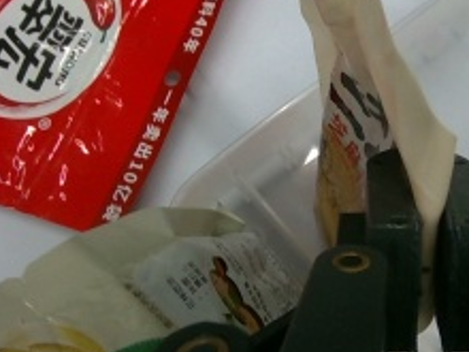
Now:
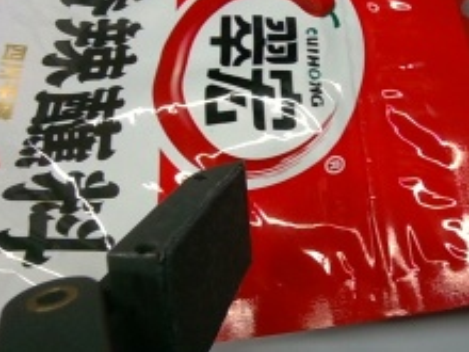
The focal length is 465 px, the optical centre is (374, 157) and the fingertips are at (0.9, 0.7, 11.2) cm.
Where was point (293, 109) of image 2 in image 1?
[42, 80]
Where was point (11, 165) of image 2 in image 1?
out of view
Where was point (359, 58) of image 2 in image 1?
[97, 71]
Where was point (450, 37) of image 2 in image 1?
[148, 88]
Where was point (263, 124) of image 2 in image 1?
[21, 79]
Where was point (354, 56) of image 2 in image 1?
[96, 68]
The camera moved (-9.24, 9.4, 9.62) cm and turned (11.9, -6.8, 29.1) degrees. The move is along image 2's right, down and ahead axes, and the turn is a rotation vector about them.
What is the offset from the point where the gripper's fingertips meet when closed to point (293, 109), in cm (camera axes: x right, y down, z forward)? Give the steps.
Match in image 1: (42, 80)
Lens distortion: small
With the camera's turn undone = (42, 80) rotated by (-11.9, 6.8, -29.1) degrees = (139, 324)
Disparity in y = 324 − 109 = 215 px
Pixels from centre = 324 − 157 = 167 px
Depth = (focal length × move down − pixels from centre × move ahead) / disparity = (465 × 9.4 − 167 × 9.62) / 215 = (4371 − 1606.54) / 215 = 2764.46 / 215 = 12.9 cm
Right of the camera = (x − centre x) × depth / focal length = (293 − 374) × 12.9 / 465 = -2.2 cm
Down from the camera = (y − centre y) × depth / focal length = (109 − 157) × 12.9 / 465 = -1.3 cm
From the fingertips = (right, down, depth) − fingertips = (-2.2, -1.3, 12.9) − (0.9, 0.7, 11.2) = (-3.1, -2.0, 1.7) cm
Between the fingers? no
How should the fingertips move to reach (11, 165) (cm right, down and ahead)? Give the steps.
Match in image 1: out of view, so can't triangulate
Estimated depth ≈ 12.2 cm
Right of the camera = (x − centre x) × depth / focal length = (11 − 374) × 12.2 / 465 = -9.5 cm
Down from the camera = (y − centre y) × depth / focal length = (165 − 157) × 12.2 / 465 = 0.2 cm
From the fingertips = (right, down, depth) − fingertips = (-9.5, 0.2, 12.2) − (0.9, 0.7, 11.2) = (-10.4, -0.5, 1.0) cm
Between the fingers? no
